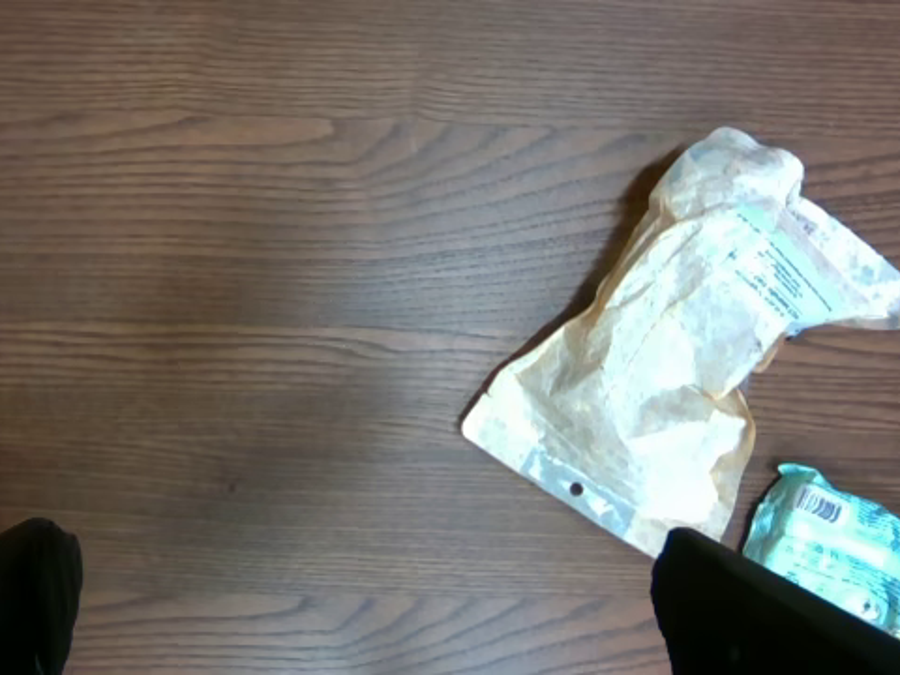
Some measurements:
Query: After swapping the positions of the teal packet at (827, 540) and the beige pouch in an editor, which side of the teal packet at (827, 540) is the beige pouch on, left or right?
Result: Right
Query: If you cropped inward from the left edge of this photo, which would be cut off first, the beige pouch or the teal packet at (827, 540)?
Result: The beige pouch
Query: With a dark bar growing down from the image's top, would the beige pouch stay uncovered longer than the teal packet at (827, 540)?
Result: No
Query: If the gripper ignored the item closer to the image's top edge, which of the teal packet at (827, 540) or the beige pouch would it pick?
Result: The teal packet
